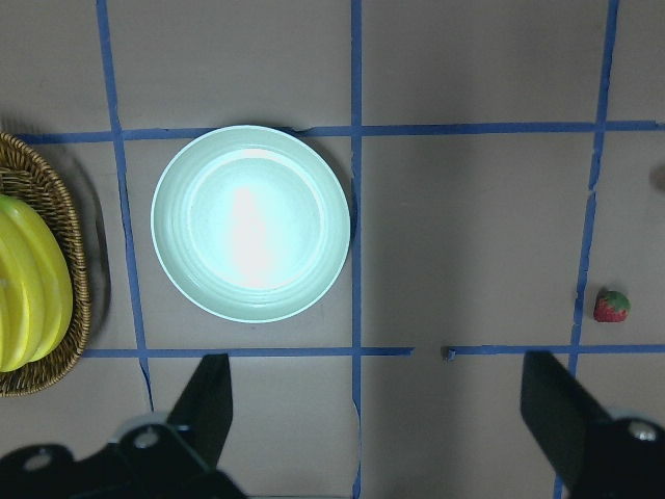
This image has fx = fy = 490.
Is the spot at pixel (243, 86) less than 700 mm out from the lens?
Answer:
Yes
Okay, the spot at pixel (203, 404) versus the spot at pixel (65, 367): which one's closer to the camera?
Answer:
Closer: the spot at pixel (203, 404)
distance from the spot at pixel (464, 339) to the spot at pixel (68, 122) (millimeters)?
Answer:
463 mm or so.
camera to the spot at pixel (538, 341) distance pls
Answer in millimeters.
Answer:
That's 527 mm.
